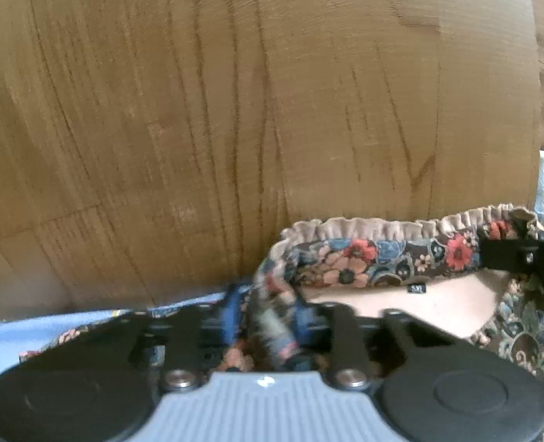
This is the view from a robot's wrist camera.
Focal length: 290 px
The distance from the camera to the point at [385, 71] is 11.9 centimetres.
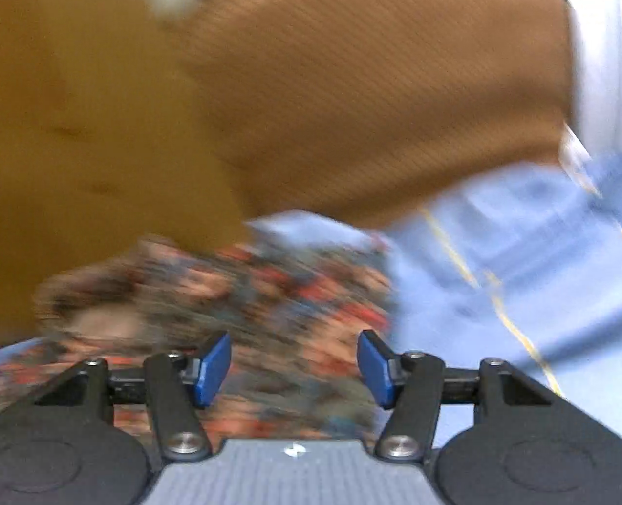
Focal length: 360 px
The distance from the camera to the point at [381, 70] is 28.5 centimetres.
